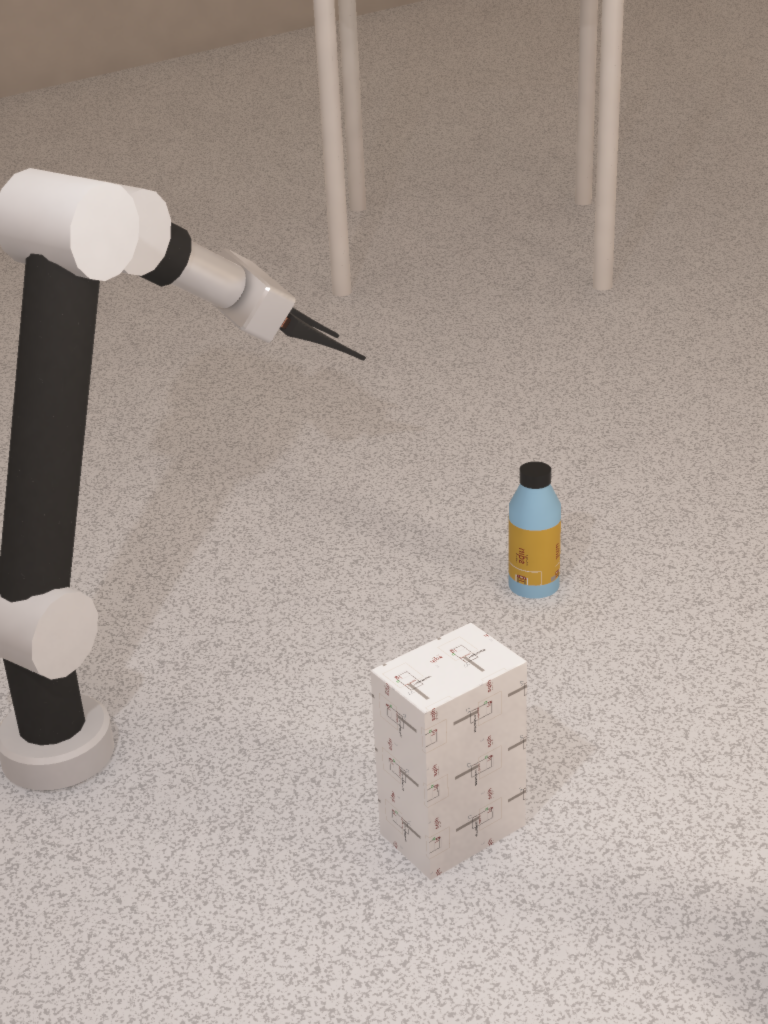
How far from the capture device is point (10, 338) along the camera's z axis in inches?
78.46

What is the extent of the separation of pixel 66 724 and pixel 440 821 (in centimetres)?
32.9

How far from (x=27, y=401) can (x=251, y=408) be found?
709 millimetres

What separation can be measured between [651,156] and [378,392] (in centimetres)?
106.8

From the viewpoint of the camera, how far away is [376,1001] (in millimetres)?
969

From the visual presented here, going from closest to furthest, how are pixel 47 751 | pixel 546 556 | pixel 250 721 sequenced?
pixel 47 751 → pixel 250 721 → pixel 546 556

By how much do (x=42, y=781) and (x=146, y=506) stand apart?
1.533 ft

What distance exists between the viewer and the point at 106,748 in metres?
1.186

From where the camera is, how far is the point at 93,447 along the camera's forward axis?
1695 mm

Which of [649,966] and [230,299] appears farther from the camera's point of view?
[230,299]

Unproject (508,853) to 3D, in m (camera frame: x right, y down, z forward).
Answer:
(0.095, 0.261, 1.085)

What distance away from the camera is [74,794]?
45.83 inches

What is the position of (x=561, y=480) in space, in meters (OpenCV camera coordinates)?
(0.197, -0.035, 1.578)

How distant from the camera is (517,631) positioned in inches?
52.52

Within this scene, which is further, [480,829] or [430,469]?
[430,469]

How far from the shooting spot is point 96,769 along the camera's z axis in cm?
117.8

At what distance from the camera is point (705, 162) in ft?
8.368
